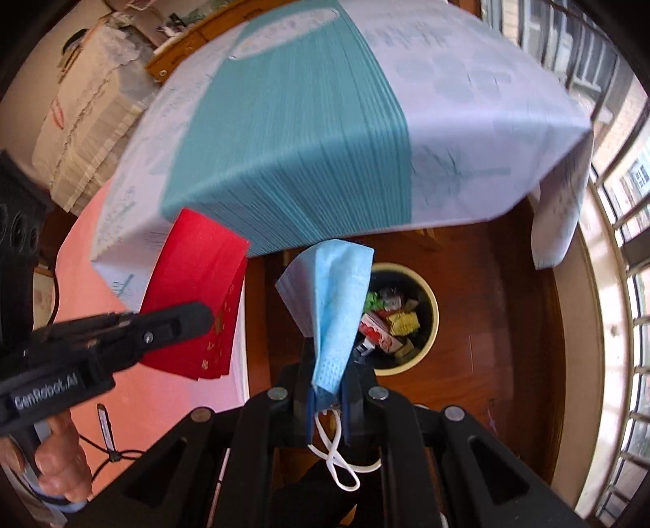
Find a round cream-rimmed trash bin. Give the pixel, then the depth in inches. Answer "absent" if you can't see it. 431,313, 20 in
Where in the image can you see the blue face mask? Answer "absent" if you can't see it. 333,301
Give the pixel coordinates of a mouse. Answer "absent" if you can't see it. absent
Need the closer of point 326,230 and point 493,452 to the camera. point 493,452
